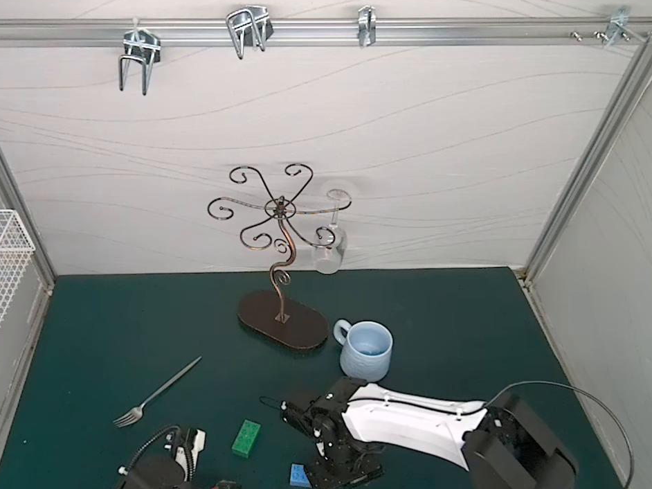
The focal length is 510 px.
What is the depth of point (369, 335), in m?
1.069
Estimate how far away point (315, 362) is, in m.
1.083
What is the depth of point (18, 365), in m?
1.126
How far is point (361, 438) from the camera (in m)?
0.660
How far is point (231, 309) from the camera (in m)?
1.155
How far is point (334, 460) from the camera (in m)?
0.764
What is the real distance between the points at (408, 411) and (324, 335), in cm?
51.1
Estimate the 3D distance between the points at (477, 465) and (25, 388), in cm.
88.1
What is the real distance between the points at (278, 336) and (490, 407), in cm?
62.4
